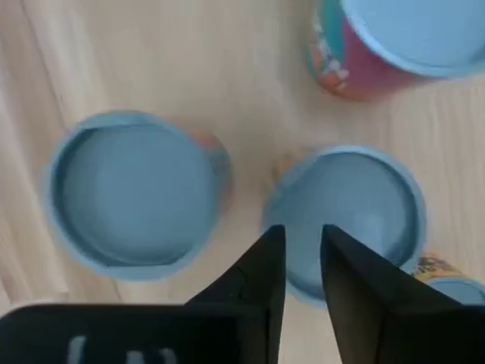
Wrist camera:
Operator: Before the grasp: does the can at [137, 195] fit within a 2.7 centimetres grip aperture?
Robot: nope
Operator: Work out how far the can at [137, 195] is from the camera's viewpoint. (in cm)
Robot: ~14 centimetres
